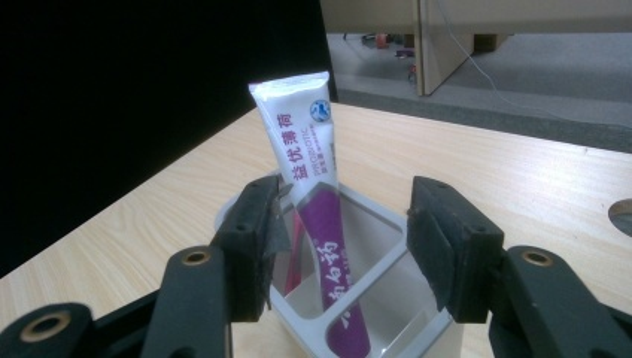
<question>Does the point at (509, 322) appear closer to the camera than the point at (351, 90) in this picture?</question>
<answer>yes</answer>
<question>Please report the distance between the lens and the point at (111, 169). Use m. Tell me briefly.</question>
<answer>0.68 m, roughly.</answer>
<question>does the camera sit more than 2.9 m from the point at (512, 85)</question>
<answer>no</answer>
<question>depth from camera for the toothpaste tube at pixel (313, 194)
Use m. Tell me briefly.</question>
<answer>Depth: 0.18 m.</answer>
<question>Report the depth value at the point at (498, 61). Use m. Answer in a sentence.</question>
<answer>It's 1.79 m away.</answer>
